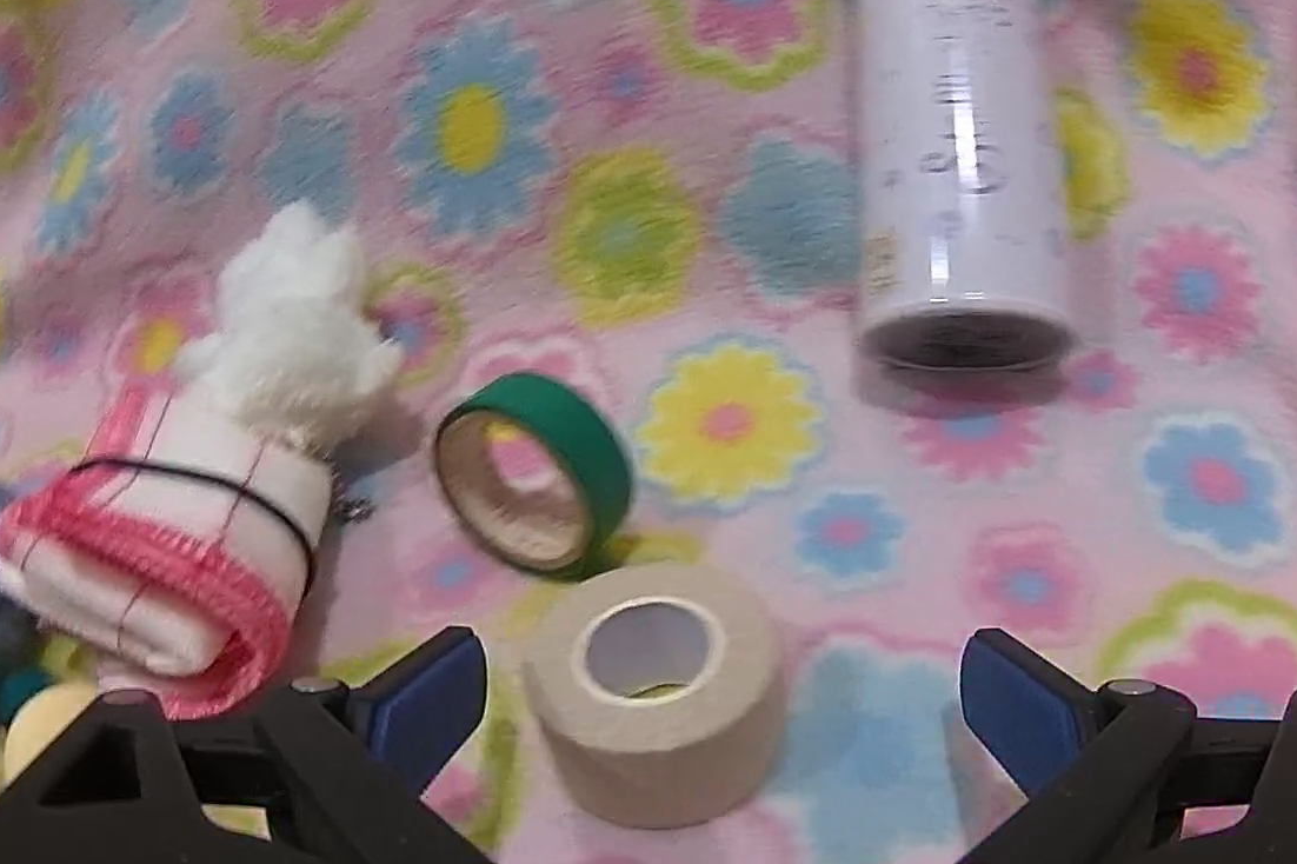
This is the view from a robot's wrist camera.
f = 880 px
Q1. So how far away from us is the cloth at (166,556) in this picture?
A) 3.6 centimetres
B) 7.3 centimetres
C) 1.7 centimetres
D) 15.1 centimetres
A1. D) 15.1 centimetres

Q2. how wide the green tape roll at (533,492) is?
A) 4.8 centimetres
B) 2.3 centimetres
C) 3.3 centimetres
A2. A) 4.8 centimetres

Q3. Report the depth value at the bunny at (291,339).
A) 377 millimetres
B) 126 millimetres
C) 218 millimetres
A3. C) 218 millimetres

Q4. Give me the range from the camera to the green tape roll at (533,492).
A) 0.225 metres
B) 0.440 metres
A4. A) 0.225 metres

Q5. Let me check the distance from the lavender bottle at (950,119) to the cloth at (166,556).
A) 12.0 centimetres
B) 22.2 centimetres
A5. B) 22.2 centimetres

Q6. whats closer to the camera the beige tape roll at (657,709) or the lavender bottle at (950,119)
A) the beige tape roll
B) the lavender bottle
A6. A) the beige tape roll

